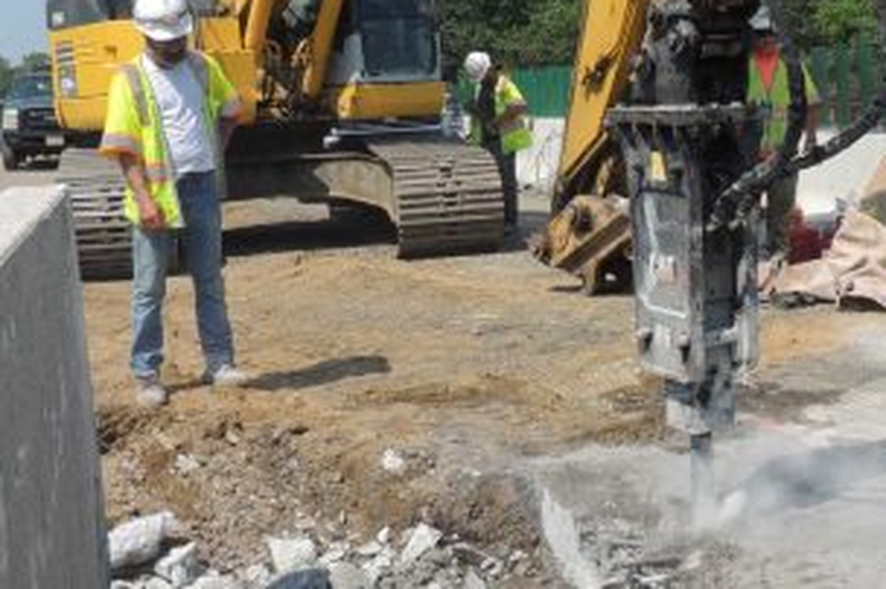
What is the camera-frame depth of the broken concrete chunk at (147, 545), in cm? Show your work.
Edge pixels: (108, 550), (178, 528)
Actual size parallel to the image plane ≈ 24.8 cm
Size in the image = √((178 - 108)² + (550 - 528)²) = 73 px
Focal length ≈ 1450 px
Distance = focal length × actual size / size in the image = 1450 × 24.8 / 73 = 492.6 cm
